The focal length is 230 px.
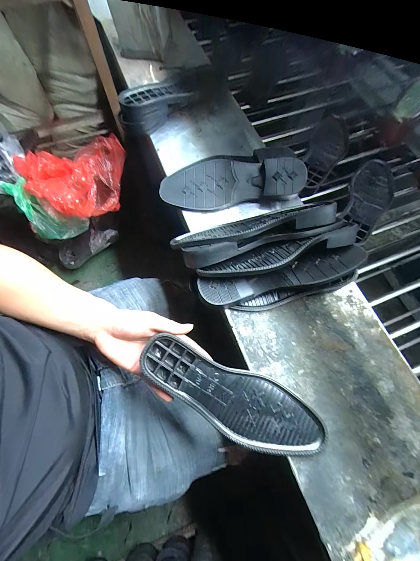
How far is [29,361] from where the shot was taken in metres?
0.29

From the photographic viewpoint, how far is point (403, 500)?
290 mm

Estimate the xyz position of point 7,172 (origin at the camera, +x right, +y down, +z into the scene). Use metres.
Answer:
(-0.647, -0.344, 0.724)

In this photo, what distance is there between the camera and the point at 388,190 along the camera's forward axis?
51.3 cm

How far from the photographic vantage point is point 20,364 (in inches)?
11.20

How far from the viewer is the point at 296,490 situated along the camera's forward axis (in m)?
0.81

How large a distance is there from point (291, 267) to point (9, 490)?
436mm

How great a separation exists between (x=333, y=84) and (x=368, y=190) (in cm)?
42.5

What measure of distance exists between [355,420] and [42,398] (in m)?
0.42

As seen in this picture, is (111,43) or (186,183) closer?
(186,183)

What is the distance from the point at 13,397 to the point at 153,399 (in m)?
0.26

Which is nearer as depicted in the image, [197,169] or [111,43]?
[197,169]

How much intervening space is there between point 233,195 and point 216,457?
0.53m

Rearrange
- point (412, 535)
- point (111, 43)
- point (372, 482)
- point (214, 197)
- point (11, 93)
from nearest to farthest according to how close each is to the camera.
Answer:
point (412, 535), point (372, 482), point (214, 197), point (111, 43), point (11, 93)

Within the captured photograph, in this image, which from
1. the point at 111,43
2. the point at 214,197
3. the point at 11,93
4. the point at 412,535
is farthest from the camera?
the point at 11,93

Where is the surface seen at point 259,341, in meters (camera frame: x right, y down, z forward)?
(0.078, 0.096, 0.359)

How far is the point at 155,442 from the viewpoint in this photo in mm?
423

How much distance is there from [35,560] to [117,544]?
26.0 cm

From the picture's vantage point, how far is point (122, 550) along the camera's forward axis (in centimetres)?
79.5

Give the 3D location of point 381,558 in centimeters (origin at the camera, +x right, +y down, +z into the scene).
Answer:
(18.8, 30.5, 25.0)

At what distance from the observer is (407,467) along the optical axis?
30.7 centimetres

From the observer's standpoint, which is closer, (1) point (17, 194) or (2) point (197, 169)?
(2) point (197, 169)

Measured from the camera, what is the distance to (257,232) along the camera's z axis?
34.1cm
